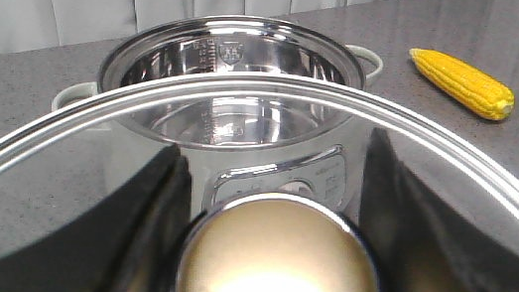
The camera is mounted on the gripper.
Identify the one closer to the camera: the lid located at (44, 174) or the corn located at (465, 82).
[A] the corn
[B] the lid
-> [B] the lid
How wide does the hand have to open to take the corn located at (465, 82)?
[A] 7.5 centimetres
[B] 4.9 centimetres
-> [B] 4.9 centimetres
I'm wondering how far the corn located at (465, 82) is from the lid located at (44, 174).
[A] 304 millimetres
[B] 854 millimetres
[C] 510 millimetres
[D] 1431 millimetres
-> [C] 510 millimetres
